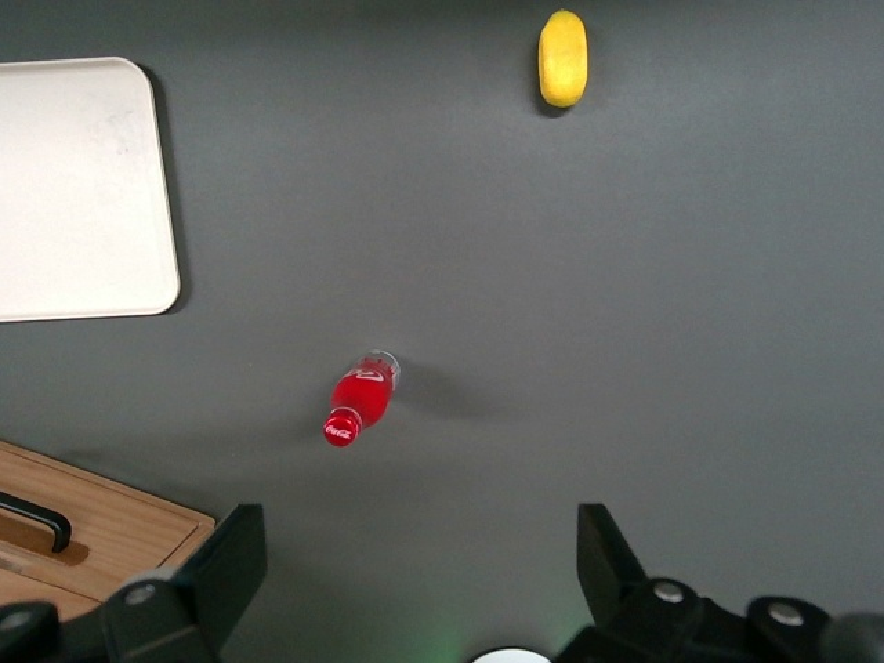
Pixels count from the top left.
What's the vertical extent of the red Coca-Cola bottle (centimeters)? 18.2 cm.
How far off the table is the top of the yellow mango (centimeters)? 5.1 cm.
